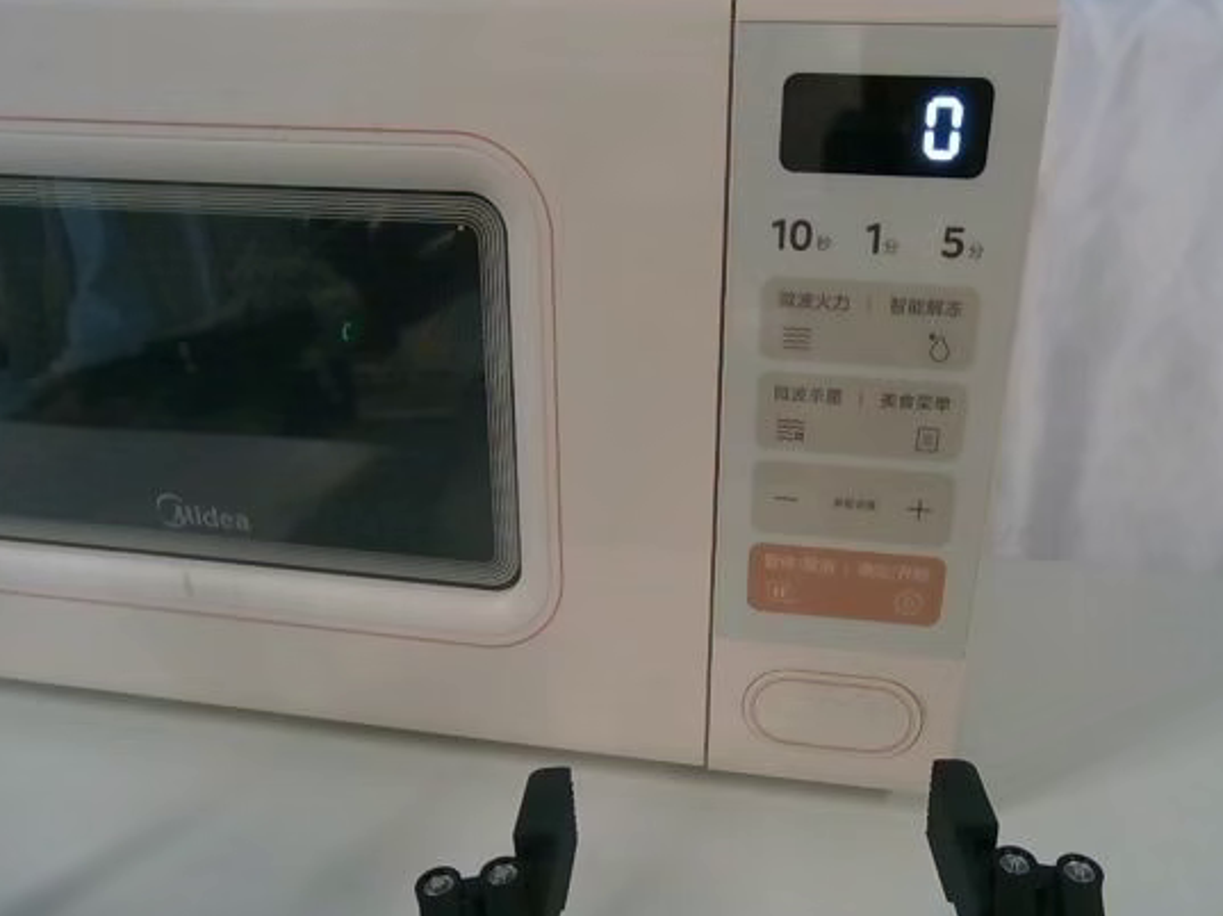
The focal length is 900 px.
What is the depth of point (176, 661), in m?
0.324
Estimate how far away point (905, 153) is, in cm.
22.8
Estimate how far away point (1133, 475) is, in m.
0.575
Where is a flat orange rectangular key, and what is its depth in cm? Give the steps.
Pixel: (848, 586)
Edge pixels: (748, 576), (940, 592)
Size in pixels = √((940 − 748)² + (592 − 576)²) = 193 px
True size ≈ 5.8 cm
Depth = focal length × true size / size in pixels = 900 × 5.8 / 193 = 27.0 cm
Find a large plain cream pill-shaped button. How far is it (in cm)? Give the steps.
Pixel: (836, 709)
Edge pixels: (743, 702), (922, 721)
Size in pixels = √((922 − 743)² + (721 − 702)²) = 180 px
True size ≈ 5.7 cm
Depth = focal length × true size / size in pixels = 900 × 5.7 / 180 = 28.5 cm
